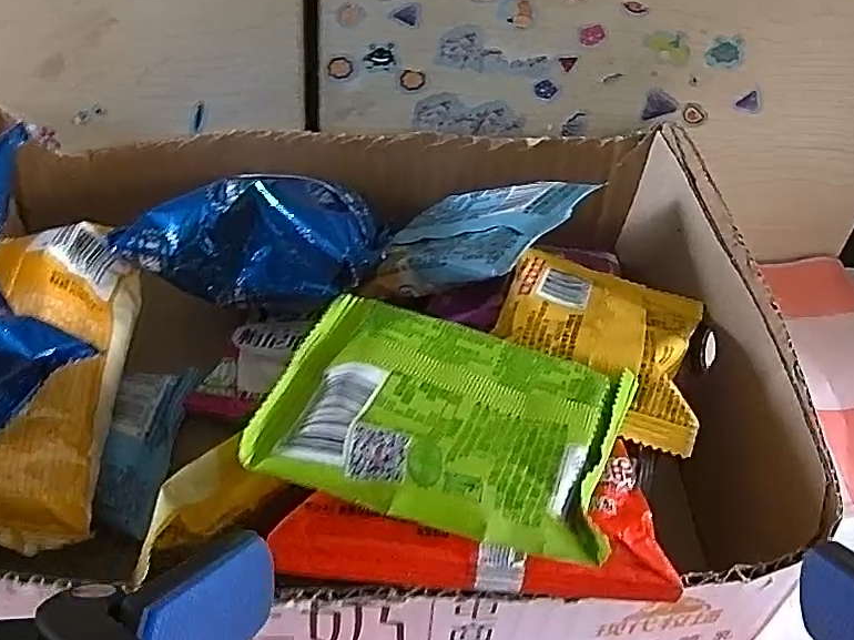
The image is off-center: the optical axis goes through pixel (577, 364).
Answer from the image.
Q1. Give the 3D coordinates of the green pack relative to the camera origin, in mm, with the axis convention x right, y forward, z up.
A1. (-27, 181, -14)

